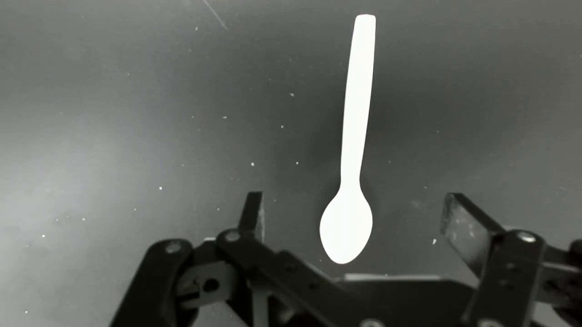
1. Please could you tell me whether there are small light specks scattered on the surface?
Yes, there are.
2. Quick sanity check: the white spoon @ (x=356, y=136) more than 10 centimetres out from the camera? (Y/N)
Y
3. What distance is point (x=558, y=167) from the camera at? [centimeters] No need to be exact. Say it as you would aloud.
Twenty centimetres
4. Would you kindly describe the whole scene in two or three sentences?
A single white spoon lies on a dark grey surface, with its handle pointing towards the top of the photo and its bowl towards the bottom. Black jointed gripper fingers reach in from the lower edge, one on each side of the bowl. The left side of the surface looks brighter, as if it is reflecting light.
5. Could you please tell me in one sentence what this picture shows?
The picture shows a white spoon lying on a dark grey surface, with the black fingers of a gripper at the bottom edge.
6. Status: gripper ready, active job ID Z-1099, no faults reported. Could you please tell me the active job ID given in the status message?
Z-1099
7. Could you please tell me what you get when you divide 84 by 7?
Dividing 84 by 7 gives 12.
